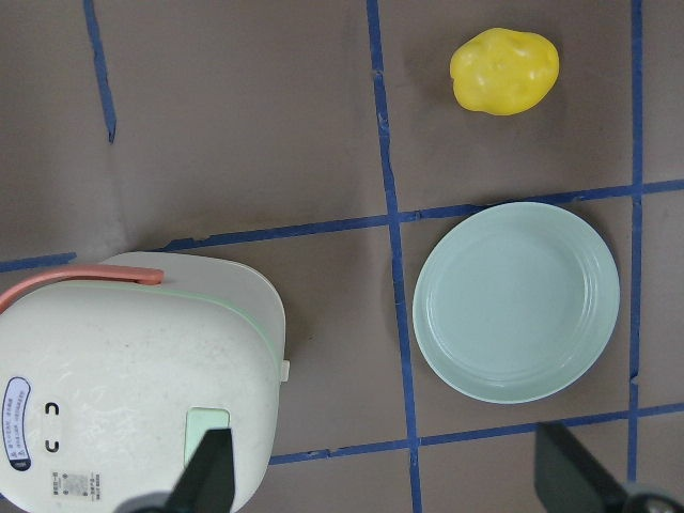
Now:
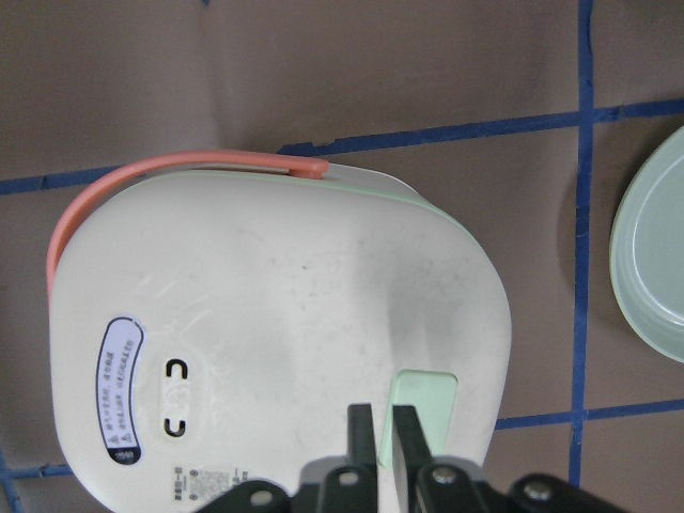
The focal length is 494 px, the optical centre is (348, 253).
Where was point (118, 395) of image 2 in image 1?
[15, 425]
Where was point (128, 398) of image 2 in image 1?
[22, 427]
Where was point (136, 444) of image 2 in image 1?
[27, 457]
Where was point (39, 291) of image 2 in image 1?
out of view
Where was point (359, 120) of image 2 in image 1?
[227, 222]
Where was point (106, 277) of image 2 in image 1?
[8, 352]
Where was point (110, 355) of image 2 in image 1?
[10, 400]
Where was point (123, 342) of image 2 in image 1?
[18, 392]
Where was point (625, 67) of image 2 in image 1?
[418, 184]
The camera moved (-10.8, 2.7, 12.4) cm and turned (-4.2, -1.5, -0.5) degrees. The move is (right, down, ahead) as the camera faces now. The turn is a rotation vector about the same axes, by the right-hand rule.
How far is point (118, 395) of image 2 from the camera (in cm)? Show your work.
In image 1: (15, 425)
Lens distortion: small
Without the rotation = (15, 425) rotated by (4.2, 1.5, 0.5) degrees = (39, 380)
Disparity in x = 39 - 118 = -79 px
Pixels from centre = 39 - 348 = -309 px
Depth = (focal length * move right - pixels from centre * move ahead) / disparity = (494 * (-10.8) - (-309) * 12.4) / (-79) = (-5335.2 - (-3831.6)) / (-79) = -1503.6 / (-79) = 19.0 cm
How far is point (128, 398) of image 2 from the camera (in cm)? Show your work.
In image 1: (22, 427)
Lens distortion: small
Without the rotation = (22, 427) rotated by (4.2, 1.5, 0.5) degrees = (46, 382)
Disparity in x = 46 - 128 = -82 px
Pixels from centre = 46 - 348 = -302 px
Depth = (focal length * move right - pixels from centre * move ahead) / disparity = (494 * (-10.8) - (-302) * 12.4) / (-82) = (-5335.2 - (-3744.8)) / (-82) = -1590.4 / (-82) = 19.4 cm
